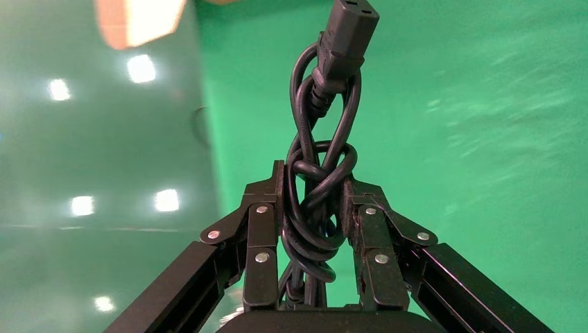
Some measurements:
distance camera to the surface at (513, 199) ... 32 cm
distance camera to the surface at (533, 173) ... 31 cm
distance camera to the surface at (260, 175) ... 43 cm
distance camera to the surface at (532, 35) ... 29 cm
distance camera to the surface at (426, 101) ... 33 cm
